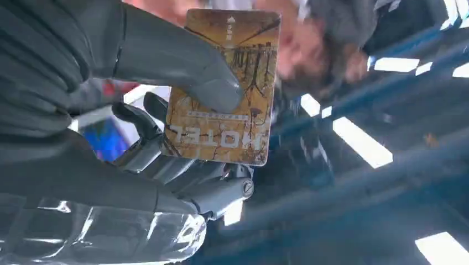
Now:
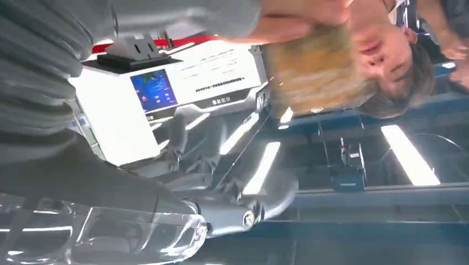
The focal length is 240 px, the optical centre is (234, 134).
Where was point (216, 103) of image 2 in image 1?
hidden
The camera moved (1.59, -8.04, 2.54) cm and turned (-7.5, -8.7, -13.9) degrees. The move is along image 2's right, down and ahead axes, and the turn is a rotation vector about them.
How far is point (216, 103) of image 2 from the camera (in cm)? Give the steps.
Match in image 1: hidden, so can't triangulate
Depth by eye: about 682.5 cm
